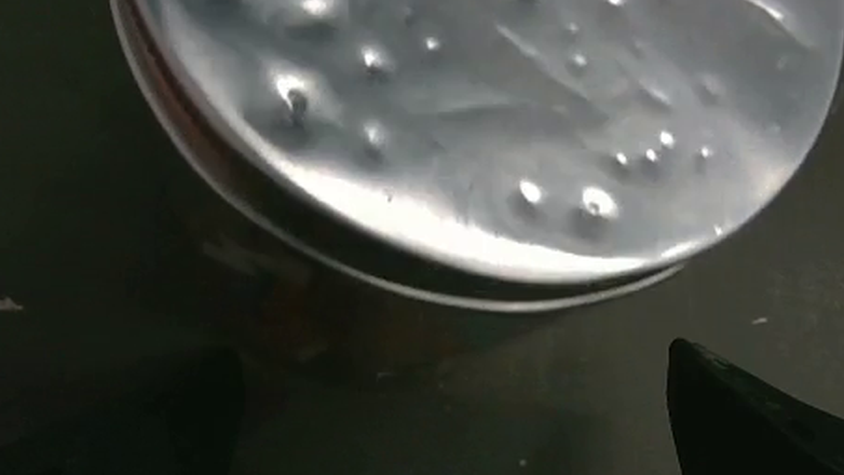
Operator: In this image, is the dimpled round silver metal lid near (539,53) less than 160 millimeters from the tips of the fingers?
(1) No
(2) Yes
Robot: 2
